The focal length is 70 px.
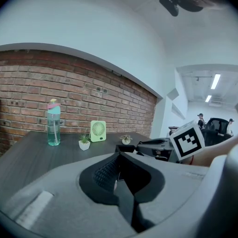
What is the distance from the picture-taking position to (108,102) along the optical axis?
28.58 inches

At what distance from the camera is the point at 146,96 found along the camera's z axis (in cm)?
106.7

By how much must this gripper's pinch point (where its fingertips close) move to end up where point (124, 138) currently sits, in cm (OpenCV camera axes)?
(3.1, 10.7, 43.9)

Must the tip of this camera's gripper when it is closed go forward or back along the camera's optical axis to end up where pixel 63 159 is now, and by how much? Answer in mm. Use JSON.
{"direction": "forward", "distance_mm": 150}

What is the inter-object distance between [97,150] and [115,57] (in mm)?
789

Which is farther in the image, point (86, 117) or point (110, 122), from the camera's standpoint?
point (110, 122)

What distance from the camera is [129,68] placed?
63.5 centimetres

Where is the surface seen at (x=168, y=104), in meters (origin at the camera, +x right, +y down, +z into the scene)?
(0.967, -0.288, 1.199)

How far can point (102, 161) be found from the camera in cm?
8.1

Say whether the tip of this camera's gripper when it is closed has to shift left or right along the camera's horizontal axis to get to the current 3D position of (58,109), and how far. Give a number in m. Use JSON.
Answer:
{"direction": "left", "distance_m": 0.360}

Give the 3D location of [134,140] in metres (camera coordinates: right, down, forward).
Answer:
(0.159, 0.221, 0.673)

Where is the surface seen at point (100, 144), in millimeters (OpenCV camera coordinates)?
(-138, 190, 503)

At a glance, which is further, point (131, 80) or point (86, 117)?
point (131, 80)

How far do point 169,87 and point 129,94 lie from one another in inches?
33.23

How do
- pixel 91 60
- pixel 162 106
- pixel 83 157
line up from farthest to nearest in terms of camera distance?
pixel 162 106, pixel 91 60, pixel 83 157

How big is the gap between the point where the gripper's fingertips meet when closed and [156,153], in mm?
123

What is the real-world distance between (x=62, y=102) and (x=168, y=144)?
0.722 meters

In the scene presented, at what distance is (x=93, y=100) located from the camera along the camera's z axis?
63.6 cm

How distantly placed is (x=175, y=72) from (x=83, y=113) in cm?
166.2

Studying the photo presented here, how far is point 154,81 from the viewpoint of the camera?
0.921m

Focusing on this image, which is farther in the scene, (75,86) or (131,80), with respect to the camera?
(131,80)

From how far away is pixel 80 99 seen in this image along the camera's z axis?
1.864 ft

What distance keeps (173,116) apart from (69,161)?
2941 mm

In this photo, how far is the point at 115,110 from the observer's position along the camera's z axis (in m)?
0.796

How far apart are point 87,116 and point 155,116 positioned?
1209 mm

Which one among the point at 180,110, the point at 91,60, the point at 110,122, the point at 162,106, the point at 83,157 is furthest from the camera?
the point at 180,110

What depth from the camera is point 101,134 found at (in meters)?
0.561
